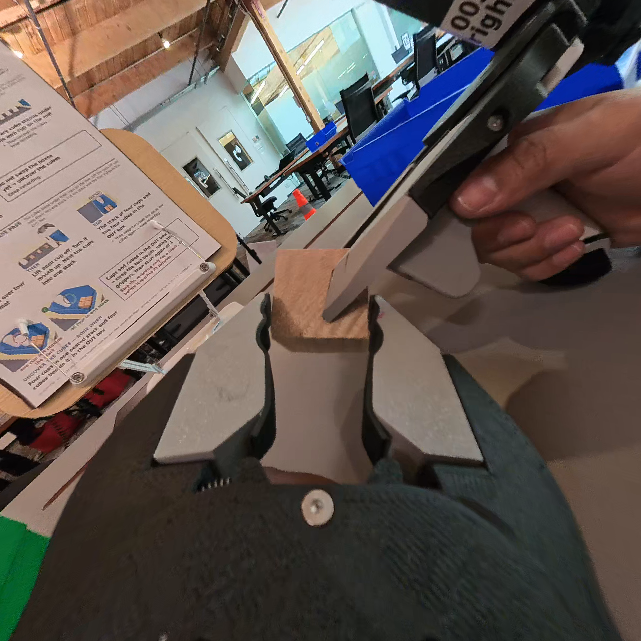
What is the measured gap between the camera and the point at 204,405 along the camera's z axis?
7.4 cm

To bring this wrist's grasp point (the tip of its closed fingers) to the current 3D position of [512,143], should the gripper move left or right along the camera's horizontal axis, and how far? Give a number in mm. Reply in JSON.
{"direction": "right", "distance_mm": 81}

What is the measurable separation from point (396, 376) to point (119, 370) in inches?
168.25

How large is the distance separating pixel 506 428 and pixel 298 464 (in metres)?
0.159

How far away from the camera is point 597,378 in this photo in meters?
0.130

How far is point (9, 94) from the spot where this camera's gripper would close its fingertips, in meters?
0.503

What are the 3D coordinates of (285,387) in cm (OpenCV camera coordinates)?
(-3.4, 6.7, 26.6)

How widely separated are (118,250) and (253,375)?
370 millimetres

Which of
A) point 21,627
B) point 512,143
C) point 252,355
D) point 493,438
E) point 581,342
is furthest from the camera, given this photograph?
point 581,342

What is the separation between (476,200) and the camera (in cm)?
11.3

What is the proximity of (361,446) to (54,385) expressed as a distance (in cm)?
35.7

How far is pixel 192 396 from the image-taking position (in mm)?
76

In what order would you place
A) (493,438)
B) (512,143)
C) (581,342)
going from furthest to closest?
(581,342) > (512,143) > (493,438)

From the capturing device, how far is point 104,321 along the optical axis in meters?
0.332

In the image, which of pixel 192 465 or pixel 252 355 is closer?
pixel 192 465

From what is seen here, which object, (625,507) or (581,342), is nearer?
(625,507)

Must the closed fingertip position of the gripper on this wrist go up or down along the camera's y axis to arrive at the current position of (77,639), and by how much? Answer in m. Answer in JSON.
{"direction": "down", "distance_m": 0.058}

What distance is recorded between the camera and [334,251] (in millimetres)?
142

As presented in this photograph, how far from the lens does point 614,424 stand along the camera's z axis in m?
0.115

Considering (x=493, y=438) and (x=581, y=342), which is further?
(x=581, y=342)

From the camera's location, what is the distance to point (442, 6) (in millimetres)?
128

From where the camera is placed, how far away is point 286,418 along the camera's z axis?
0.234m

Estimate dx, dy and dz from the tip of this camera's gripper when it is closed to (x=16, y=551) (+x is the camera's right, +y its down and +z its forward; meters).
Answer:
(-0.263, 0.215, 0.080)

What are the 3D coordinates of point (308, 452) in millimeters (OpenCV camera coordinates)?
(-9, 96, 196)

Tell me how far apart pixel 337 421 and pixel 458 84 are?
1.752 feet

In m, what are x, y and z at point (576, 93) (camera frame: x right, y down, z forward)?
(0.210, -0.186, 0.221)

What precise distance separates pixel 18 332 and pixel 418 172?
0.438 m
